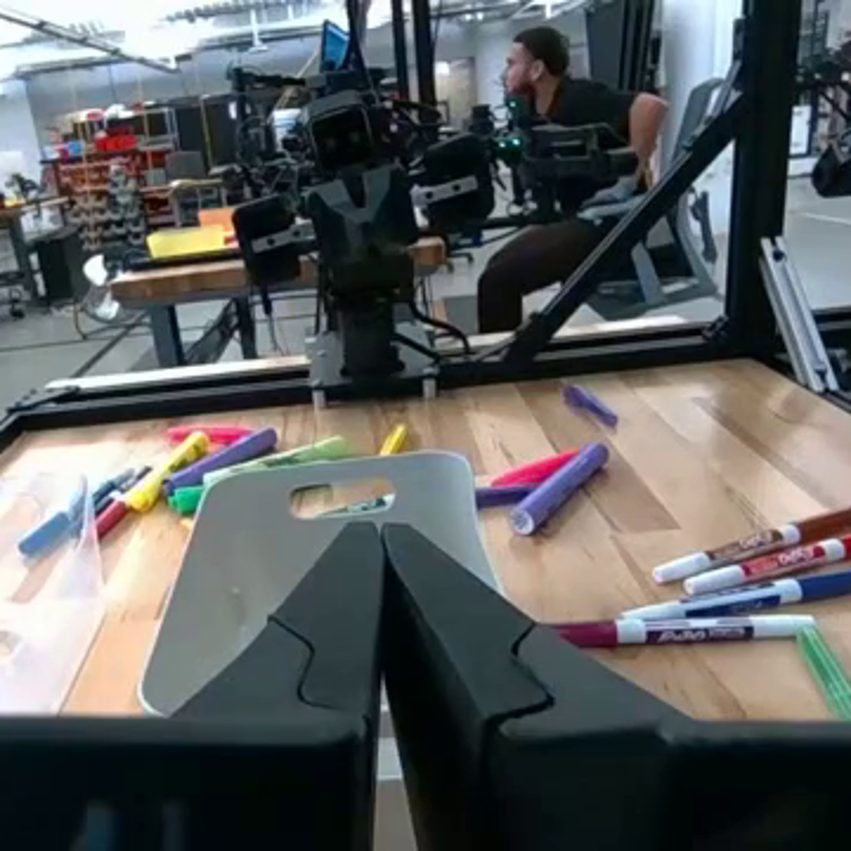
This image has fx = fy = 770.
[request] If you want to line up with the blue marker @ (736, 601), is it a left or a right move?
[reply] right
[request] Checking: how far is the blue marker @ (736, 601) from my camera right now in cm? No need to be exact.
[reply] approximately 38 centimetres
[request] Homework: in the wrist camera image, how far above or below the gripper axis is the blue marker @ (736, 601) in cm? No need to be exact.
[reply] down 15 centimetres
